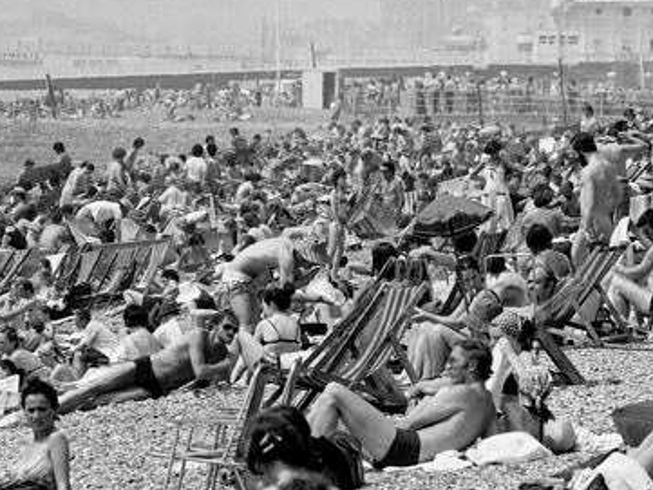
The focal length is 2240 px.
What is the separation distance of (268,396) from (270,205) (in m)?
11.4

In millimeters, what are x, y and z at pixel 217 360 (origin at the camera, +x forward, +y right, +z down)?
(11005, -534, 570)

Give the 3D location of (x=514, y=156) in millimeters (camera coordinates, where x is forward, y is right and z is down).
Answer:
(26268, 2209, -1041)

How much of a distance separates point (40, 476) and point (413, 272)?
4263 mm

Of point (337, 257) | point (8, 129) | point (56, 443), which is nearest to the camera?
point (56, 443)

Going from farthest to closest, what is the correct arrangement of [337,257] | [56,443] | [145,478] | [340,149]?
[340,149]
[337,257]
[145,478]
[56,443]

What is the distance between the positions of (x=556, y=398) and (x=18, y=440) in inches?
99.7

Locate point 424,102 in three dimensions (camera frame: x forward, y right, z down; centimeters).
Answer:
(5462, 238, -349)

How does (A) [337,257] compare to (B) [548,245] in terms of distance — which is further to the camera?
(A) [337,257]

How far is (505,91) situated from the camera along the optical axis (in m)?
57.0

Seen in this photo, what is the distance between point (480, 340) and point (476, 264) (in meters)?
3.40

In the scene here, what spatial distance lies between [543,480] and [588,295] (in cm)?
351

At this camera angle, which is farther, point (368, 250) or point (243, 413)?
point (368, 250)

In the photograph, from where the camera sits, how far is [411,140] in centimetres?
3339

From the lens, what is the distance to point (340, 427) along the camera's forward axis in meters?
8.62

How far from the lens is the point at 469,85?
60.5 metres

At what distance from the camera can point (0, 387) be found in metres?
11.5

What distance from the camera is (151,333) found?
12203 mm

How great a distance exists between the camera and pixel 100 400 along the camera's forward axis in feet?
36.1

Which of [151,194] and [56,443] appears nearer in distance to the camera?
[56,443]

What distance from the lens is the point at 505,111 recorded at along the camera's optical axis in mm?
54548

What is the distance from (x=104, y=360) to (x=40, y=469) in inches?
189

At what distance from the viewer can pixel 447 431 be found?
8.76 metres
